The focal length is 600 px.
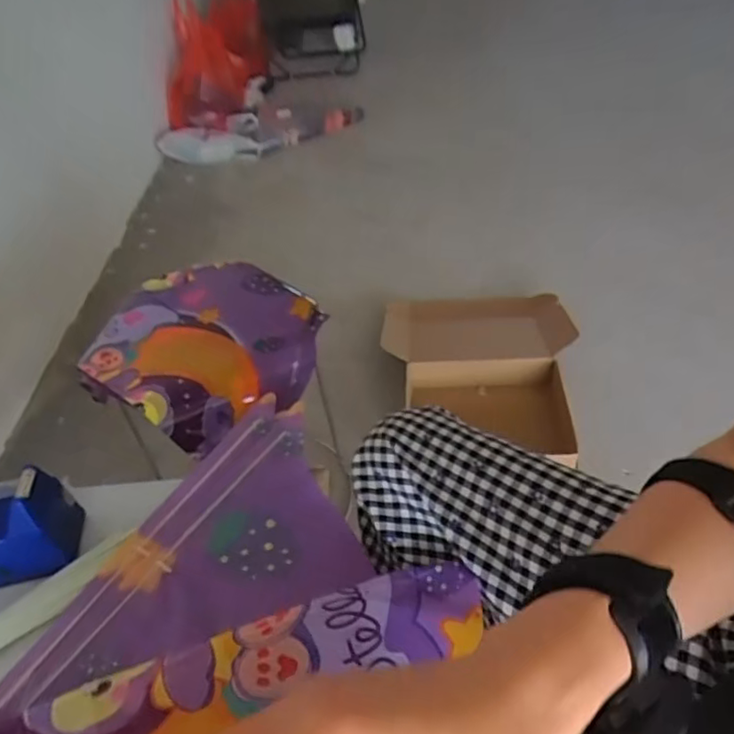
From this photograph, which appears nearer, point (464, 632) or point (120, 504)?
point (464, 632)

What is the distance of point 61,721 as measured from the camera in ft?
1.457

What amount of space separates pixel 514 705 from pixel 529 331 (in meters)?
1.510

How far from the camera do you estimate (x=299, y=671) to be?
0.468 meters

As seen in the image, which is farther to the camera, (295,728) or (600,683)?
(600,683)

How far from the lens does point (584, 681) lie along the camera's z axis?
8.71 inches

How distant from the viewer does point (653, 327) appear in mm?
1399

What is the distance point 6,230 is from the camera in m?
1.778

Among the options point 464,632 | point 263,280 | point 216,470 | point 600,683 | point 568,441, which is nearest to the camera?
point 600,683

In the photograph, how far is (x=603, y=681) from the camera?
0.227 metres

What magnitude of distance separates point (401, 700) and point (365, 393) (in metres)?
1.293

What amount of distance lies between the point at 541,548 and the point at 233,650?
25.7 cm

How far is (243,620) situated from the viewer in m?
0.522

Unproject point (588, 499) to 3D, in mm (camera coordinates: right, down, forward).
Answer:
(178, 107, 479)

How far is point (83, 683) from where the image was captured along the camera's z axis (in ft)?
1.582

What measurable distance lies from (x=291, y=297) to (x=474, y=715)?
79.9cm

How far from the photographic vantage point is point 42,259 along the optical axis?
6.055ft

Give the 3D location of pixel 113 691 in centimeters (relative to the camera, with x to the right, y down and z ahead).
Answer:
(-19.5, 25.0, 45.9)

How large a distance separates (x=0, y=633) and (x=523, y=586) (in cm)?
44.4

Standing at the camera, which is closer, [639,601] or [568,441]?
[639,601]

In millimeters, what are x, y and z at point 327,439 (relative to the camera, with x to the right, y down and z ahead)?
(-86, 158, 1303)

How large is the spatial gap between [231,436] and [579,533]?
378mm

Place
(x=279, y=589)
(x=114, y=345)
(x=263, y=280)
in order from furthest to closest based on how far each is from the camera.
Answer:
1. (x=263, y=280)
2. (x=114, y=345)
3. (x=279, y=589)
